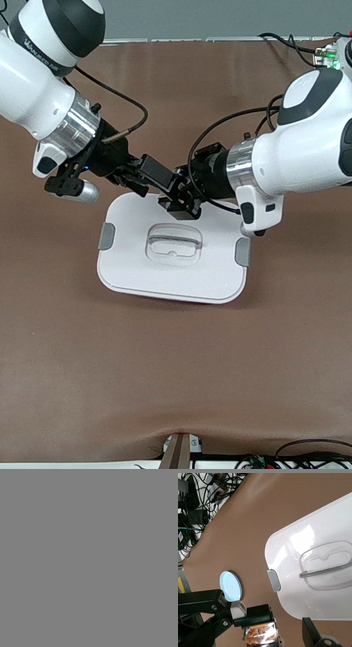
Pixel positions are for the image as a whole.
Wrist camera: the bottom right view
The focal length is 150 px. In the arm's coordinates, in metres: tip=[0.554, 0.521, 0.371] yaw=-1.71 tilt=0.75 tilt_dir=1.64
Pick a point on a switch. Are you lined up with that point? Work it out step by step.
Switch: pixel (274, 580)
Spot straight below the gripper: (330, 573)
Offset right in the image ≈ -0.144 m
Offset up in the image ≈ -0.049 m
Image right, in the arm's axes = (cos(yaw), sin(yaw)) = (cos(-1.71), sin(-1.71)) = (-0.139, -0.990)
Image up, in the arm's axes = (-sin(yaw), cos(yaw)) = (0.990, -0.139)
Move = offset right · image right + offset up · image up = -0.144 · (-0.139, -0.990) + (-0.049) · (0.990, -0.139) = (-0.028, 0.149) m
Goal = tip + move = (0.554, 0.521) + (-0.028, 0.149) = (0.526, 0.670) m
Length of the move = √((-0.028)² + 0.149²) = 0.152 m
Lined up (within 0.02 m)? 0.152 ≥ 0.02, so no
